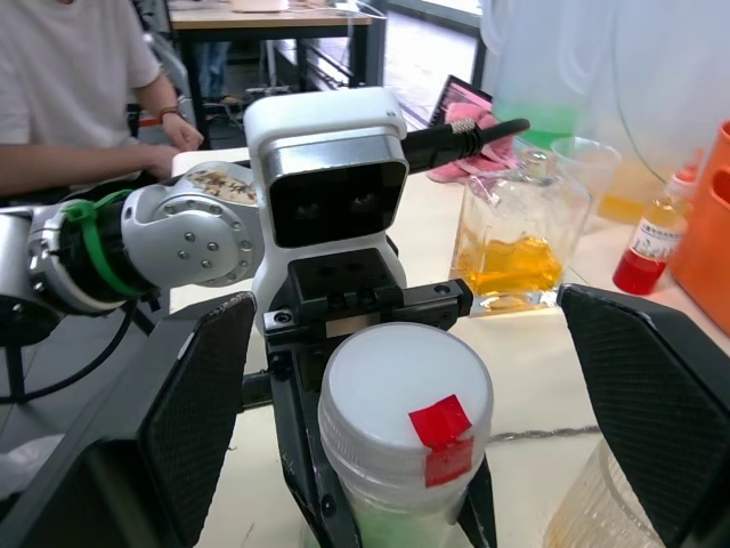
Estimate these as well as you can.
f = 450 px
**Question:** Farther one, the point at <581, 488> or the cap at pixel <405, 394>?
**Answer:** The point at <581, 488> is further away.

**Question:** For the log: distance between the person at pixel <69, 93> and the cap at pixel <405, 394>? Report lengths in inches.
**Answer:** Somewhere around 41.0 inches.

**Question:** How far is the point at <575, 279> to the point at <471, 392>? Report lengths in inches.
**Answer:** Approximately 15.7 inches.

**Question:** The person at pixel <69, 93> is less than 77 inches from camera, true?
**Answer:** Yes.

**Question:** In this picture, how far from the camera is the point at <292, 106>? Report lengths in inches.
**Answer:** The camera is 4.8 inches from the point at <292, 106>.

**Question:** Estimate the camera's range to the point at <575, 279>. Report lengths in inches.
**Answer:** The depth is 17.8 inches.

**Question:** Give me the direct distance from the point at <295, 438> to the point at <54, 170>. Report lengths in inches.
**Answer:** The distance is about 37.9 inches.

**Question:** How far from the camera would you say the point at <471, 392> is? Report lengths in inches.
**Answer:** 3.9 inches, roughly.

